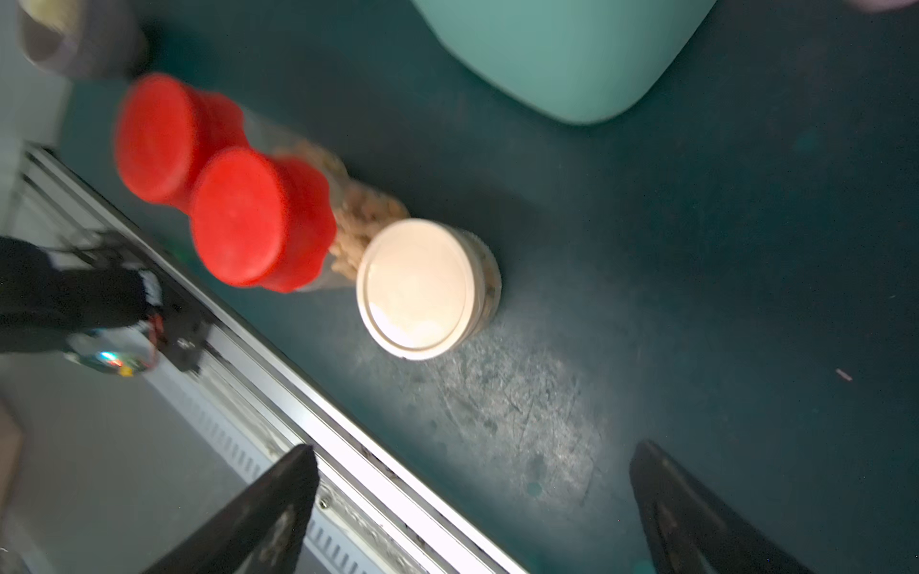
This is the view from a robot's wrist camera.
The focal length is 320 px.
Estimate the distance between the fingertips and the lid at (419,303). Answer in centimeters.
Roughly 11.2 cm
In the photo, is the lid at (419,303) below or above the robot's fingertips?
Above
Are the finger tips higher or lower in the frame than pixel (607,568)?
Higher
